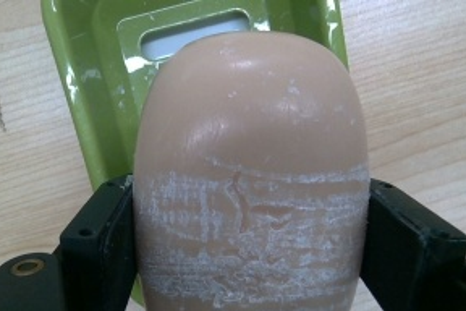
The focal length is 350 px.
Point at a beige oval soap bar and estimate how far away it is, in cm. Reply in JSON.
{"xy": [249, 193], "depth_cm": 7.2}
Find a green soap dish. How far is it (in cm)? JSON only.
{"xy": [114, 36], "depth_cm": 14.2}
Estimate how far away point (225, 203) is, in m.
0.073
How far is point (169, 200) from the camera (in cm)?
7.5
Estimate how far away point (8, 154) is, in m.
0.159
